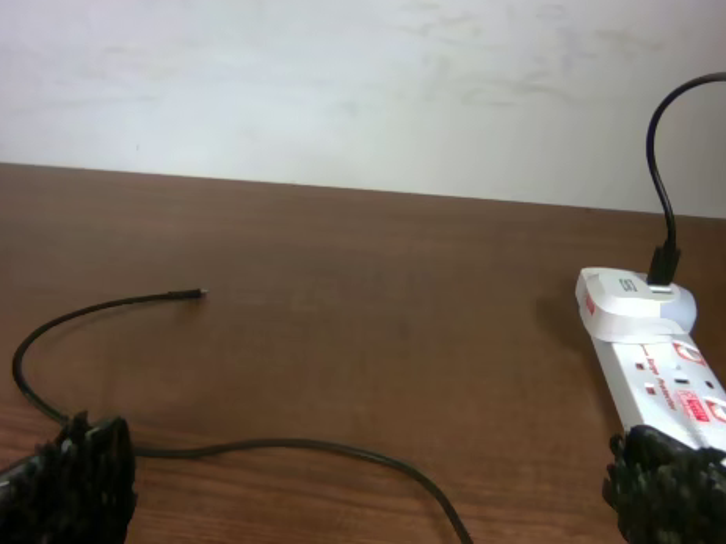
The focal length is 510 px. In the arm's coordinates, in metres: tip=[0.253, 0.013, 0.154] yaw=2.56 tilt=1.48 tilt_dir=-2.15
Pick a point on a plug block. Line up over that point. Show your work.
Plug block: pixel (637, 300)
Spot straight below the gripper: below the picture
Offset right in the picture: about 0.173 m
Offset up in the picture: about 0.217 m
Picture right, in the arm's axes = (cos(yaw), sin(yaw)) = (cos(2.56), sin(2.56)) = (-0.836, 0.549)
Picture up, in the arm's axes = (-sin(yaw), cos(yaw)) = (-0.549, -0.836)
Move = offset right * picture right + offset up * picture up = 0.173 * (-0.836, 0.549) + 0.217 * (-0.549, -0.836) = (-0.264, -0.086) m
Target = tip + move = (0.253, 0.013) + (-0.264, -0.086) = (-0.011, -0.073) m
Length of the move = sqrt((-0.264)^2 + (-0.086)^2) = 0.278 m
Lined up before the move (within 0.02 m)? 0.278 >= 0.02, so no
